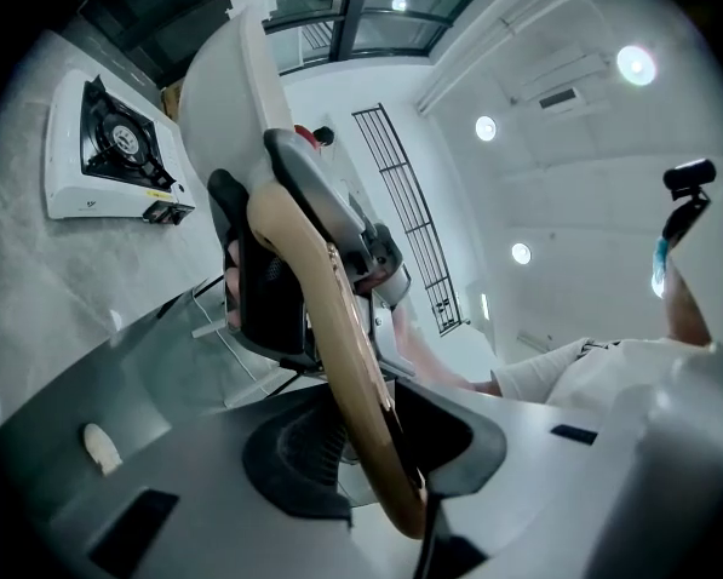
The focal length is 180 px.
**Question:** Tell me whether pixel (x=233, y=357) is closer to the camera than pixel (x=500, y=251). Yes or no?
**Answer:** Yes

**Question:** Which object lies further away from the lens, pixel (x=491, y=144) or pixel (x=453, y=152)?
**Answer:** Pixel (x=453, y=152)

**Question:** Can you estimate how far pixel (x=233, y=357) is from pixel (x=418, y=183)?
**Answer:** Around 471 cm

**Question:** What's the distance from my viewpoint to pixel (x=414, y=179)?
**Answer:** Around 390 cm

